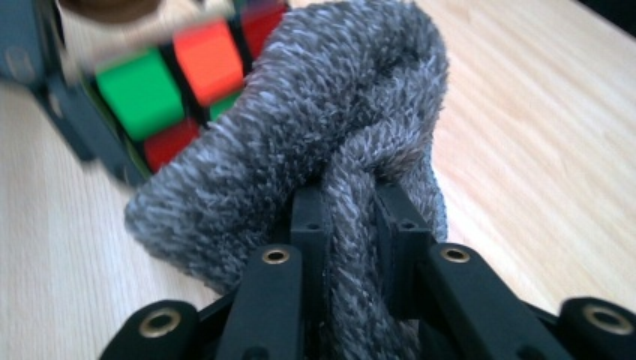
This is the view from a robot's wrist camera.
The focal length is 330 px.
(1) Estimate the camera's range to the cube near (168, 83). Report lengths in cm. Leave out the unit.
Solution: 10.4
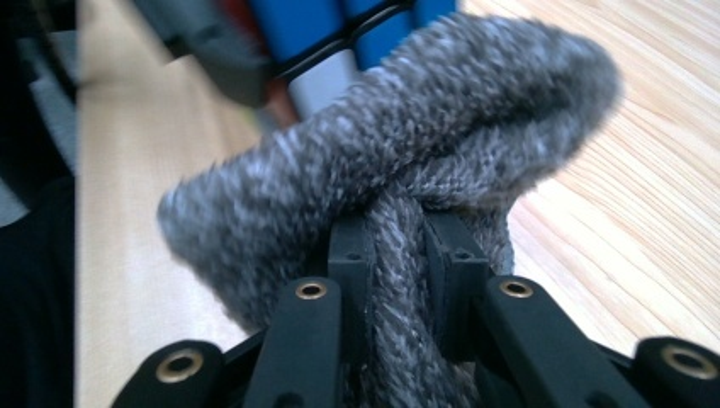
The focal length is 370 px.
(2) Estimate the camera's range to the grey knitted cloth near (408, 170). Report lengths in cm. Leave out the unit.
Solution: 9.2
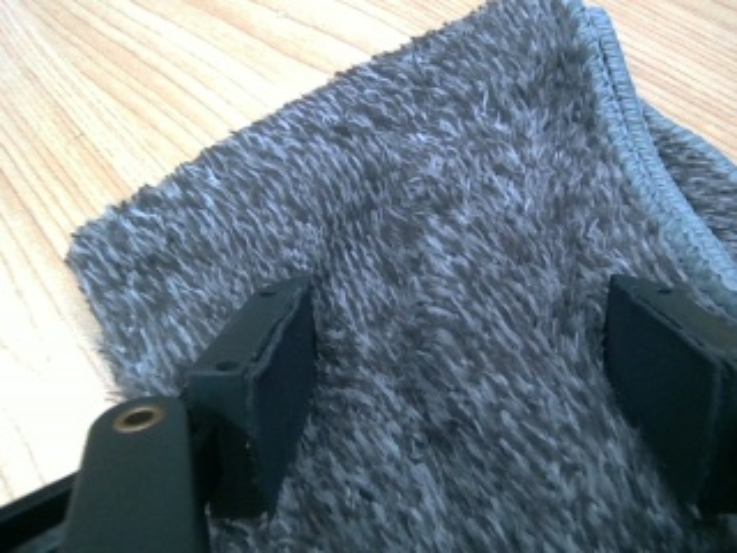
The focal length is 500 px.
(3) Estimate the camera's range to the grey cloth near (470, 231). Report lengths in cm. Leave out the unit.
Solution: 10.5
